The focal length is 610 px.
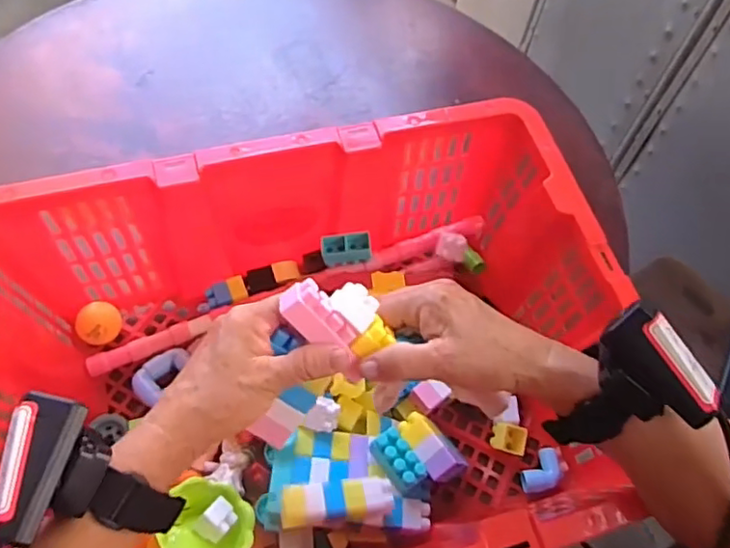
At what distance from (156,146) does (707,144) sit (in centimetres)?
73.5

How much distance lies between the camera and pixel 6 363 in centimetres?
45.3

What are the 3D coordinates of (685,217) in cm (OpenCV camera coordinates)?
(48.2, -8.5, 92.6)

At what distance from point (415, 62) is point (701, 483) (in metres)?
0.616

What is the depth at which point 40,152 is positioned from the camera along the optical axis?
2.238 ft

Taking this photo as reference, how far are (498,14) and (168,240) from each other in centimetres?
118.2

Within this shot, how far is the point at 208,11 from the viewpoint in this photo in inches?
31.73

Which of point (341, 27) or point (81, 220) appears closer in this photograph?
point (81, 220)

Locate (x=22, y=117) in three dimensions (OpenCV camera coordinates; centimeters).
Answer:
(-39.0, -17.9, 70.0)

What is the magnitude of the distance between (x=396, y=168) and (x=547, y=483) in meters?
0.303

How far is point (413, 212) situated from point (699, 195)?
1.707 feet

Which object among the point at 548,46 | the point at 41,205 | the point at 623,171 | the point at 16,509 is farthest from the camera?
the point at 548,46

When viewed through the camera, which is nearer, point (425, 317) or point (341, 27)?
point (425, 317)

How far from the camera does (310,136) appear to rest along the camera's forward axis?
0.510 metres

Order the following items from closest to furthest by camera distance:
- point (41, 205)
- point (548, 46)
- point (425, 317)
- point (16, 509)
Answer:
point (16, 509) < point (425, 317) < point (41, 205) < point (548, 46)

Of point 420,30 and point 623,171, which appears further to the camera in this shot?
point 623,171

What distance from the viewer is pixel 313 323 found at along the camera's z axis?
368mm

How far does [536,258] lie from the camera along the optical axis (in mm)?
560

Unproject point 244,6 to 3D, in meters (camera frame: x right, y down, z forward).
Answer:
(-0.161, -0.358, 0.821)

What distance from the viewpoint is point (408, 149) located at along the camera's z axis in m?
0.538

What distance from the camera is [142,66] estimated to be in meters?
0.751

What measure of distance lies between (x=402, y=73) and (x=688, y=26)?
422mm

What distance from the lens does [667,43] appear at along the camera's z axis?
2.985 ft
